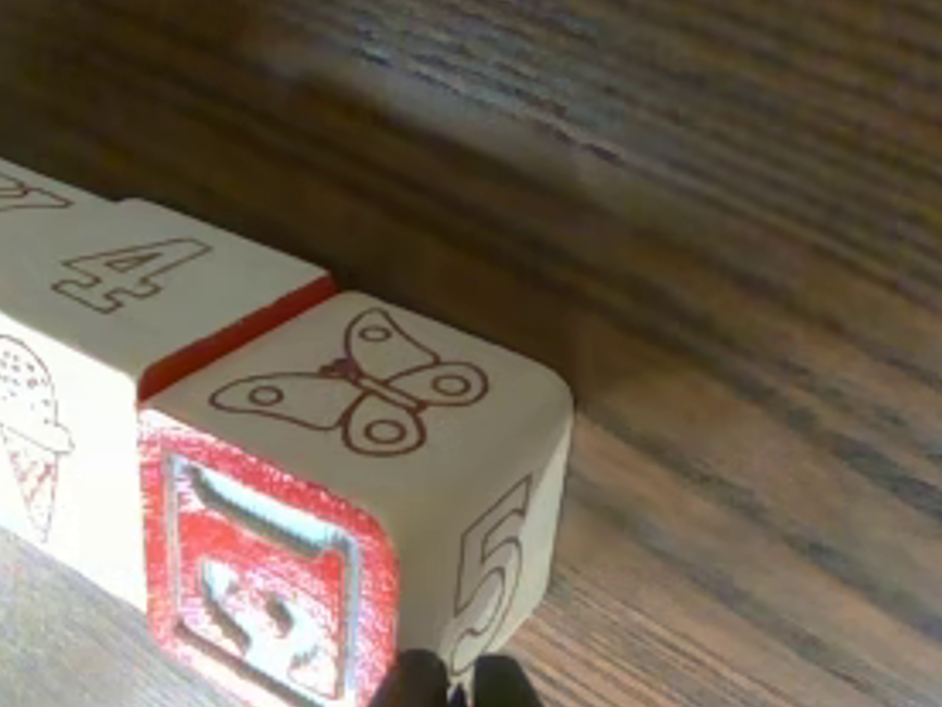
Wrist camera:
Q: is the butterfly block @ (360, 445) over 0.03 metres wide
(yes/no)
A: yes
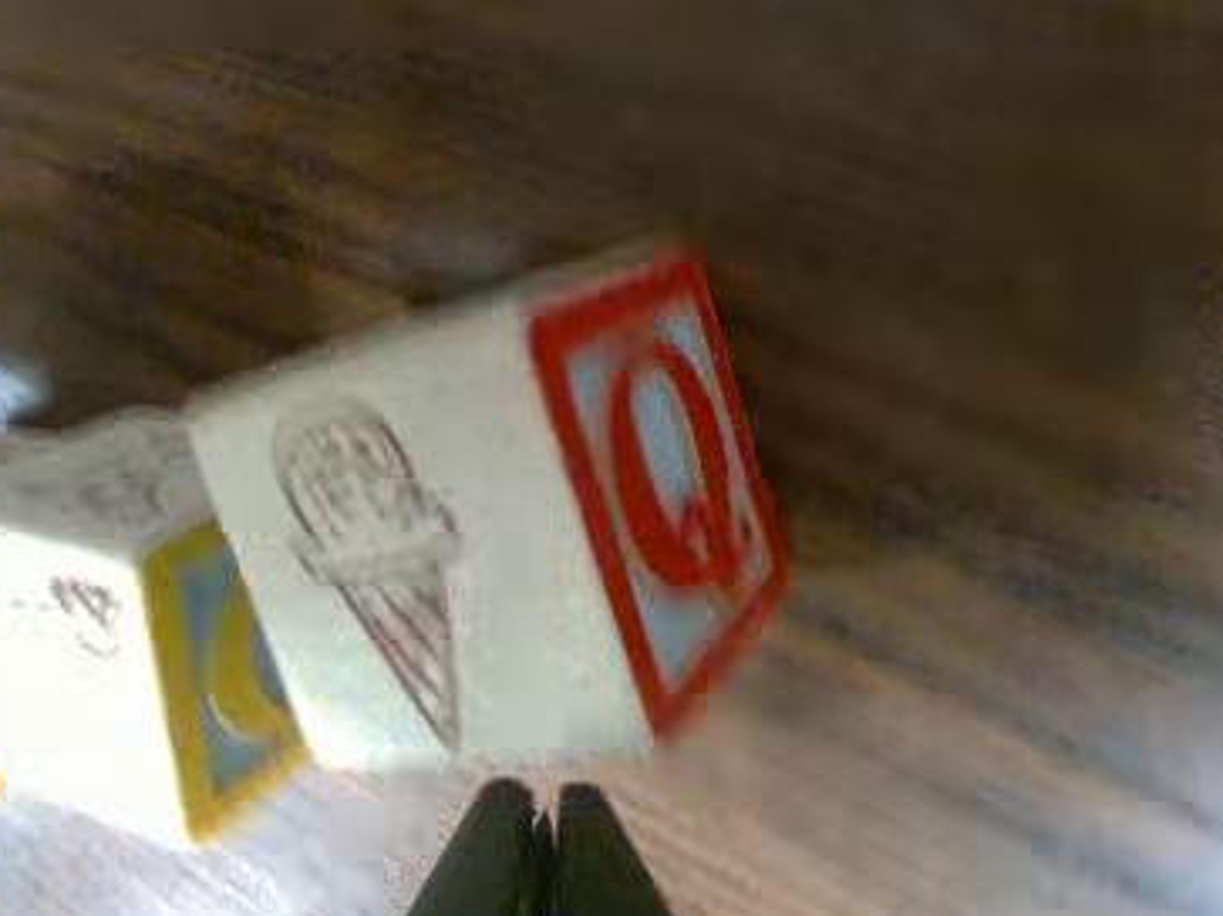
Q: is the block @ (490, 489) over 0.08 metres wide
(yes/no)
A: no
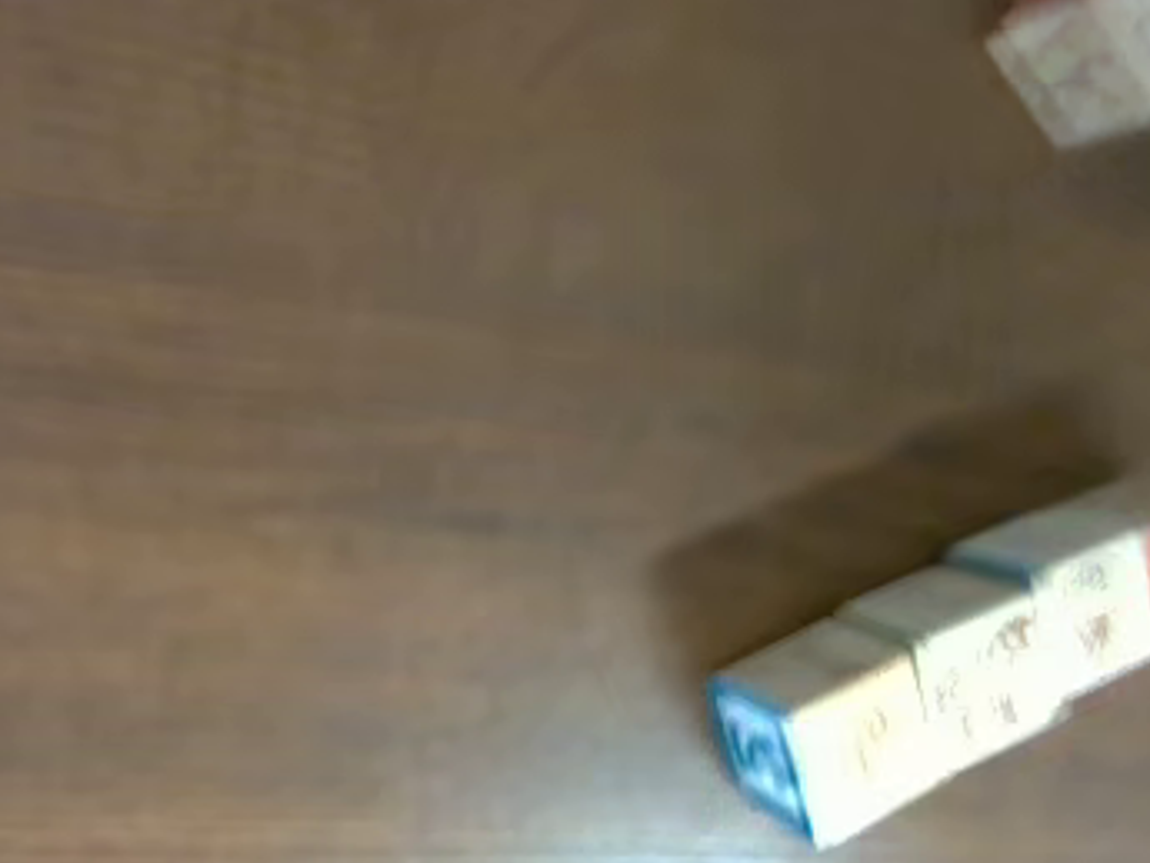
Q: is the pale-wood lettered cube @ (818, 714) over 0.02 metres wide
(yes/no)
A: yes
